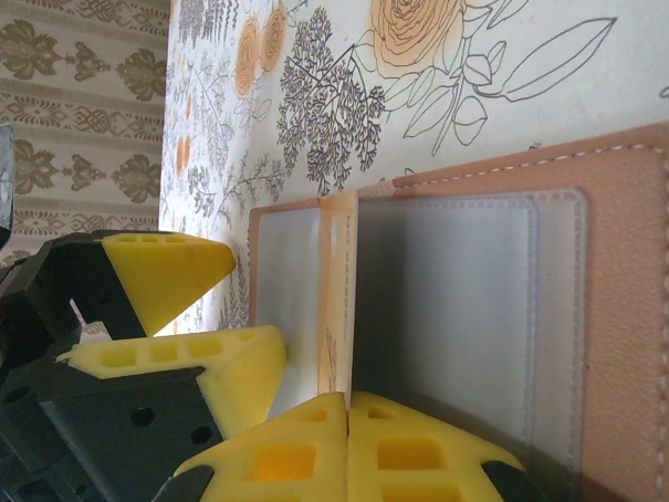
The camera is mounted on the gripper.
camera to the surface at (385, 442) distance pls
7.1cm
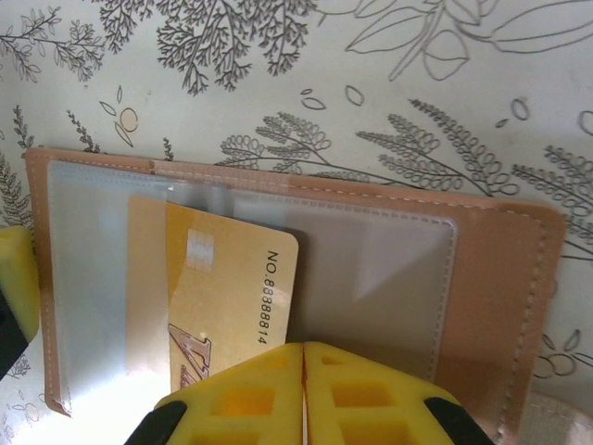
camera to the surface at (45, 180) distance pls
13.0cm
